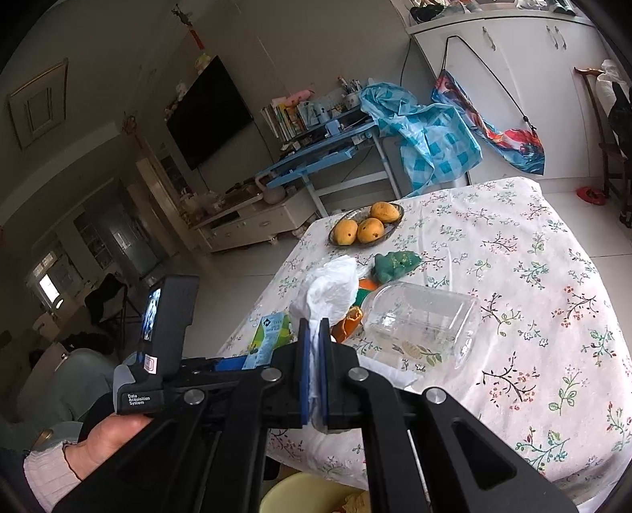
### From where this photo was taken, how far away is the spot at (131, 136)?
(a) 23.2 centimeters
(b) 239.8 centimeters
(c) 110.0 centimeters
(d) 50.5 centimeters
(b) 239.8 centimeters

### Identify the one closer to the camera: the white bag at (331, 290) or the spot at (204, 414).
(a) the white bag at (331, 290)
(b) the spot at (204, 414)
(b) the spot at (204, 414)

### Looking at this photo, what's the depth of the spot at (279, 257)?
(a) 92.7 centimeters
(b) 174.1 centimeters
(b) 174.1 centimeters

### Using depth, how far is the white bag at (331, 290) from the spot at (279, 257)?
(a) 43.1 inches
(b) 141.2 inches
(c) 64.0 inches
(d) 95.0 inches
(c) 64.0 inches

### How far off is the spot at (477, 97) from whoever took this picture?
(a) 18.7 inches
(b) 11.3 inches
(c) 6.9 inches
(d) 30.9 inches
(d) 30.9 inches

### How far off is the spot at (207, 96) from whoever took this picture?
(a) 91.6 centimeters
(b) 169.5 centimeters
(b) 169.5 centimeters

